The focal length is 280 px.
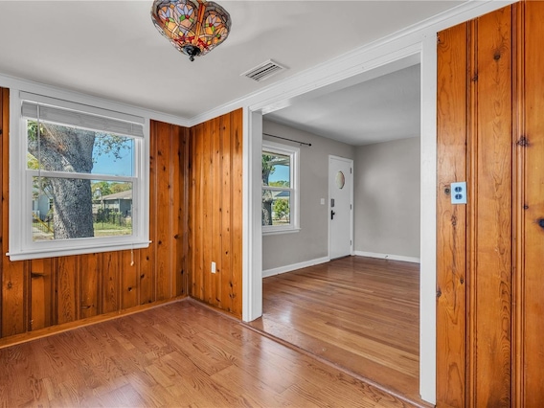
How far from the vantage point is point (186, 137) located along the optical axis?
145 inches

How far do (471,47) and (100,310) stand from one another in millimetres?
3741

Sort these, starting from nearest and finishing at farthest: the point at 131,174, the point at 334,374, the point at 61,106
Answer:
1. the point at 334,374
2. the point at 61,106
3. the point at 131,174

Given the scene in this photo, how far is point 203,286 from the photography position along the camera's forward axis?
3.41 meters

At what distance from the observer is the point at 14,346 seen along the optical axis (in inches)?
94.6

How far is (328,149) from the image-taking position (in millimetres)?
5396

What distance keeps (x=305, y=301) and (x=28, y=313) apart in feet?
8.82

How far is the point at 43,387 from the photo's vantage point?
1.85 metres

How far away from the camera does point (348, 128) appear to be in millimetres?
4642

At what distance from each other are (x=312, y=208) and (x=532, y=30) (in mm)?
3909

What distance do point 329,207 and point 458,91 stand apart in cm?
397

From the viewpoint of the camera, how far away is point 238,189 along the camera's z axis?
9.79 feet

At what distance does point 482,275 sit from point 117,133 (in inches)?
134

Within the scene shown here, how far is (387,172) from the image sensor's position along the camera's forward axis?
563cm

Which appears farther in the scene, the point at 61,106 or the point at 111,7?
the point at 61,106

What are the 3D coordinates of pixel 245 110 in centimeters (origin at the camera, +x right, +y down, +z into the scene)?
(-27, -96, 288)

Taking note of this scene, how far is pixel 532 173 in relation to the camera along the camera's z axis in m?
1.32

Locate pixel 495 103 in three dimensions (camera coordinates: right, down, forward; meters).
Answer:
(1.15, -0.52, 1.43)

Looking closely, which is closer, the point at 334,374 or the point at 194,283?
the point at 334,374

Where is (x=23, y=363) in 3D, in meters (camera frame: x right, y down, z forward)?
(-1.86, 1.20, 2.14)

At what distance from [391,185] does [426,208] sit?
4.23 metres

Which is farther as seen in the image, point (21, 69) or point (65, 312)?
point (65, 312)

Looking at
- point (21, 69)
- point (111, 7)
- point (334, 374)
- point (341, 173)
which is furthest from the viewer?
point (341, 173)
